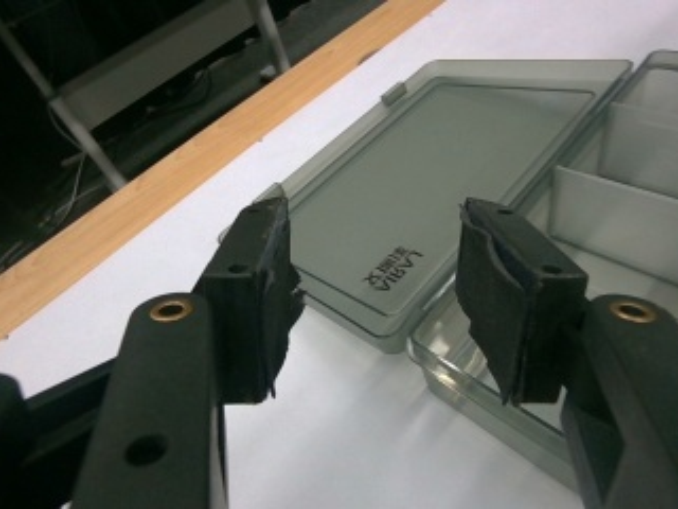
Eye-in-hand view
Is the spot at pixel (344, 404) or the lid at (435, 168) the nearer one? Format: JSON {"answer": "spot at pixel (344, 404)"}
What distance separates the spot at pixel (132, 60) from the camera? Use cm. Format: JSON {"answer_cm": 148.6}
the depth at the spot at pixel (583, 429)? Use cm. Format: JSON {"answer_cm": 7.5}
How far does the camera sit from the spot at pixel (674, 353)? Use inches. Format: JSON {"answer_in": 2.6}
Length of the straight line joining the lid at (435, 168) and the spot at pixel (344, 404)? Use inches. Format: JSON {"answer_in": 5.6}
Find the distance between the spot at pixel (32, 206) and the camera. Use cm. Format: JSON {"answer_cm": 161.0}
